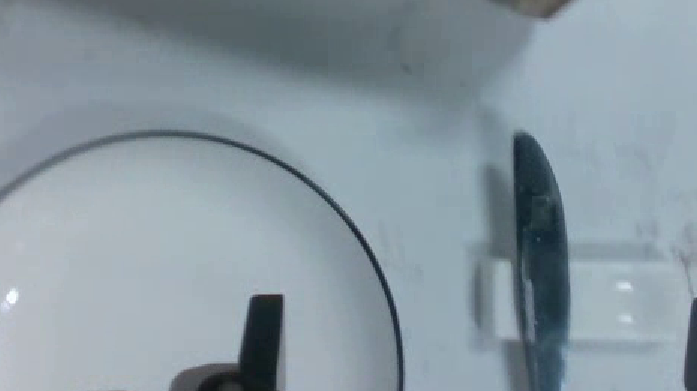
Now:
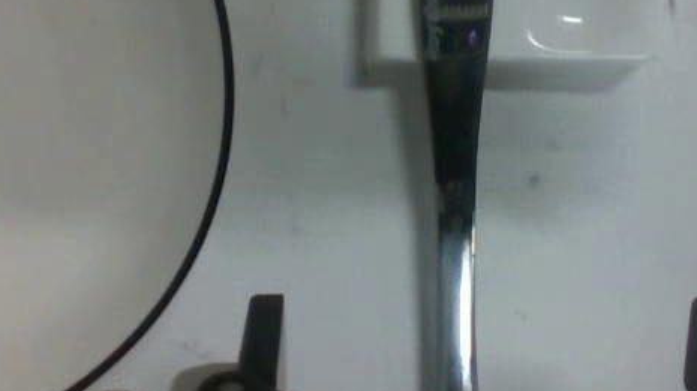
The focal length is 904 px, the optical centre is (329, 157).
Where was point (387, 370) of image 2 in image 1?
out of view
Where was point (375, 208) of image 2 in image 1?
out of view
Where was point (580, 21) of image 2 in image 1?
[629, 314]
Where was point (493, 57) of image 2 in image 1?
[572, 338]
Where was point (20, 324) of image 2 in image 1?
out of view
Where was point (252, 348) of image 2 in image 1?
on the gripper
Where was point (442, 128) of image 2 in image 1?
[538, 384]
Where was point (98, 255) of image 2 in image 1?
out of view
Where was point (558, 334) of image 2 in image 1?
out of view
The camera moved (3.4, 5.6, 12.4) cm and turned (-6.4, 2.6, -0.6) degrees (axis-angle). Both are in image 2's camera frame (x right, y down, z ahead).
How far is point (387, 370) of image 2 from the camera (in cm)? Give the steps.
In image 1: out of view, so can't triangulate
Estimated depth ≈ 24.6 cm
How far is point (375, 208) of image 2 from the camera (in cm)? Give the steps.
In image 1: out of view, so can't triangulate
Estimated depth ≈ 24.5 cm
